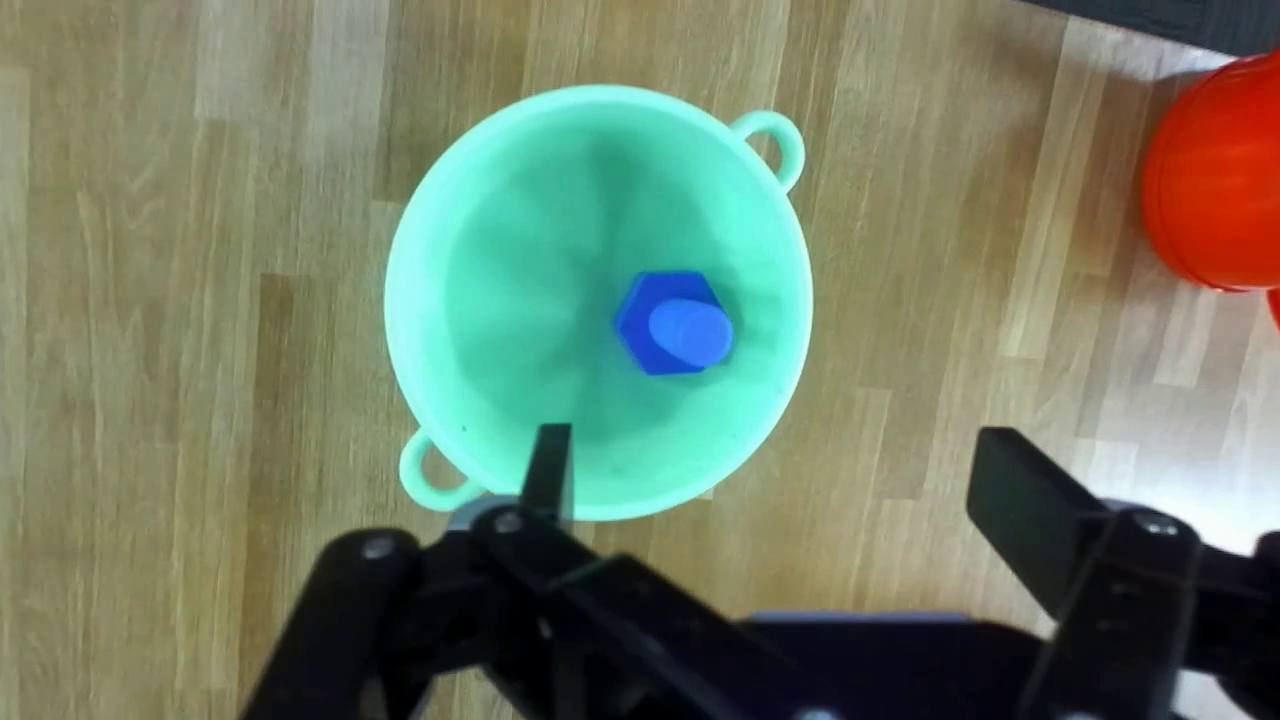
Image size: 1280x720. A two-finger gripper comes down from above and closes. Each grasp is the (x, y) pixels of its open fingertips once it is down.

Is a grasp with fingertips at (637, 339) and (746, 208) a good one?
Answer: No

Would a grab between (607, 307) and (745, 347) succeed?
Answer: Yes

